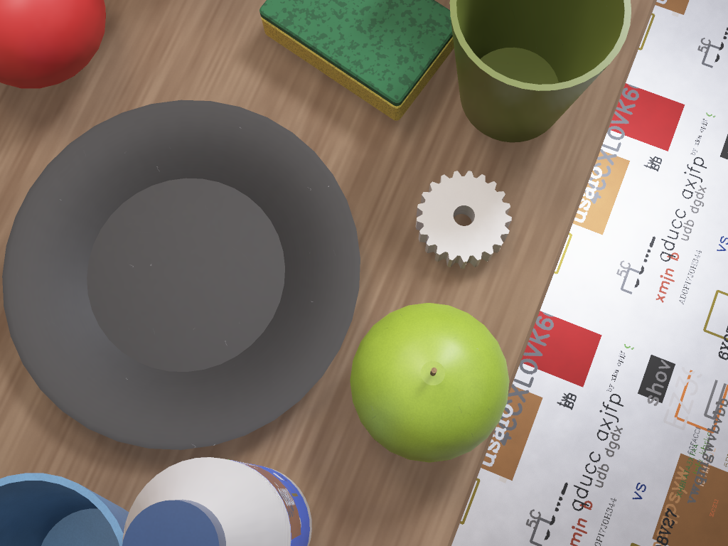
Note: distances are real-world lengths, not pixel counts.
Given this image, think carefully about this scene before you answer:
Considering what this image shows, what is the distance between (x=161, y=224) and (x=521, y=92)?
0.20m

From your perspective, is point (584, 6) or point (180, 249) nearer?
point (584, 6)

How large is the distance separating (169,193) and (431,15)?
0.553ft

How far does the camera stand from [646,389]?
1.23 meters

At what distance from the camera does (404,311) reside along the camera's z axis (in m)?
0.44

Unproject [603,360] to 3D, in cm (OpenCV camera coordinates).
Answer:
(31.4, 11.5, 123.7)

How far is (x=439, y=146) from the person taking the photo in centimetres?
51.1

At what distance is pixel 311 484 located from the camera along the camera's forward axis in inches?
18.60

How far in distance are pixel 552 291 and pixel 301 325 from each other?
829 millimetres

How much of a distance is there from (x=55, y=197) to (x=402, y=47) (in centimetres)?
19.8

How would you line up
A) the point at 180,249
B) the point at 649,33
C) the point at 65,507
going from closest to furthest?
the point at 65,507
the point at 180,249
the point at 649,33

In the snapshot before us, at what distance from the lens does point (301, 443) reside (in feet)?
1.56

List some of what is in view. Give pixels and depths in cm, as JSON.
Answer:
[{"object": "gear", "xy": [470, 204], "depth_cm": 48.7}, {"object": "sponge", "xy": [366, 44], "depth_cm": 49.6}]

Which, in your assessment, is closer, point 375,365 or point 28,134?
point 375,365

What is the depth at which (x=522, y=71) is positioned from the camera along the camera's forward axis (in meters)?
0.52

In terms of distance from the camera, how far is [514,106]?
1.456ft

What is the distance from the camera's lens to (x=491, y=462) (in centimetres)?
121.0

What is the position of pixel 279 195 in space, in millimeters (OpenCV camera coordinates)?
(-44, -41, 497)
